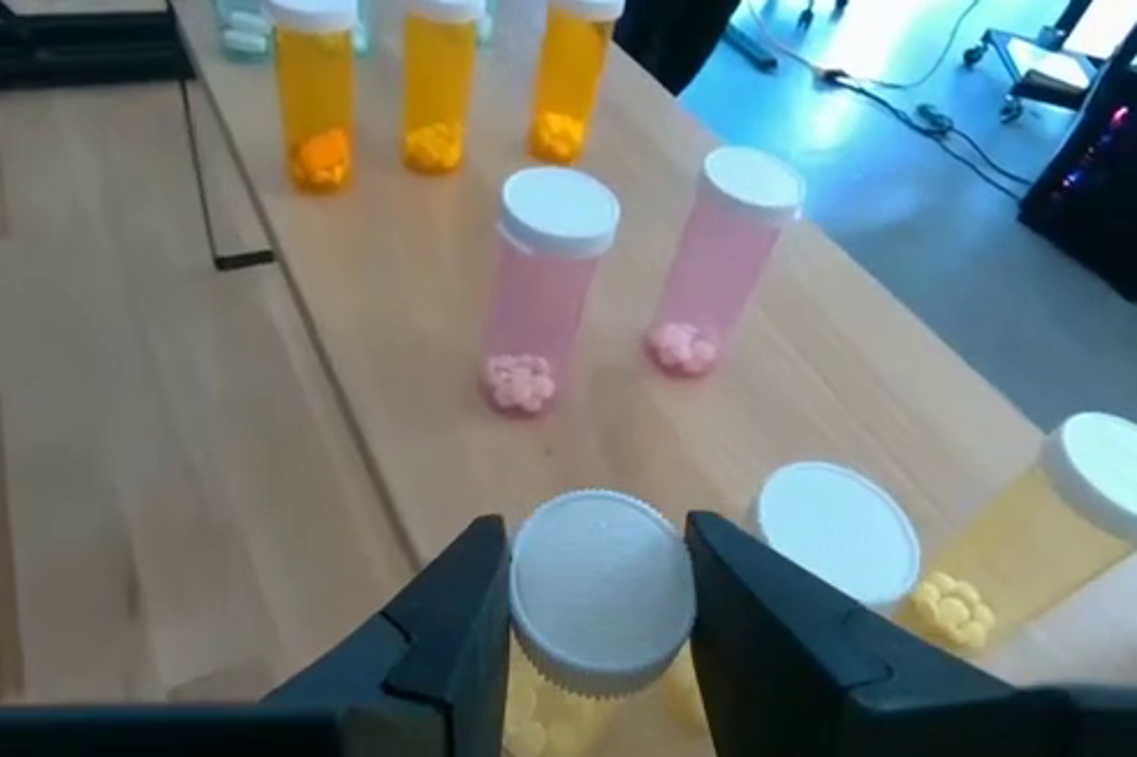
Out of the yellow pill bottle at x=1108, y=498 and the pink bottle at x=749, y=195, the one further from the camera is the pink bottle.
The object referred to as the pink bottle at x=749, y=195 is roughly 6.5 centimetres long.
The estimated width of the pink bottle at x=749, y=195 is 2.2 centimetres.
